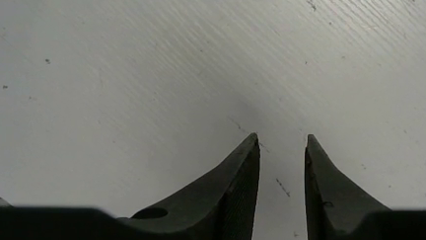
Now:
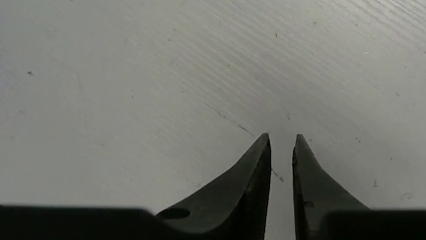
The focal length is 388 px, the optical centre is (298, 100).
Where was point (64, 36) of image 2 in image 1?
[92, 29]
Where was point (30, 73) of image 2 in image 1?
[48, 61]
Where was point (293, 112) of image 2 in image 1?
[309, 134]
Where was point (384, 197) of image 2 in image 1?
hidden
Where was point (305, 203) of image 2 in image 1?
on the gripper
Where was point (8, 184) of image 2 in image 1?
[3, 168]
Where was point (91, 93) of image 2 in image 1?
[111, 90]
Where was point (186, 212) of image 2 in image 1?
on the gripper
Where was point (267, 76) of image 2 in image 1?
[291, 99]
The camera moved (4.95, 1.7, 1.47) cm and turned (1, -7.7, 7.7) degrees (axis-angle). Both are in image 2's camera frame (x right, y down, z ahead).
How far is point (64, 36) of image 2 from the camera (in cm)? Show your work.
In image 1: (92, 29)
Lens distortion: small
Corrected for the turn = (92, 29) rotated by (-1, 7.7, -7.7) degrees = (148, 63)
Disparity in x = 148 - 64 = 84 px
Pixels from centre = 148 - 298 = -150 px
Depth = (focal length * move right - pixels from centre * move ahead) / disparity = (388 * 4.95 - (-150) * 1.47) / 84 = (1920.6 - (-220.5)) / 84 = 2141.1 / 84 = 25.5 cm
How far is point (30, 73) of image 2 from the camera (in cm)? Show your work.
In image 1: (48, 61)
Lens distortion: small
Corrected for the turn = (48, 61) rotated by (-1, 7.7, -7.7) degrees = (114, 98)
Disparity in x = 114 - 30 = 84 px
Pixels from centre = 114 - 298 = -184 px
Depth = (focal length * move right - pixels from centre * move ahead) / disparity = (388 * 4.95 - (-184) * 1.47) / 84 = (1920.6 - (-270.48)) / 84 = 2191.08 / 84 = 26.1 cm
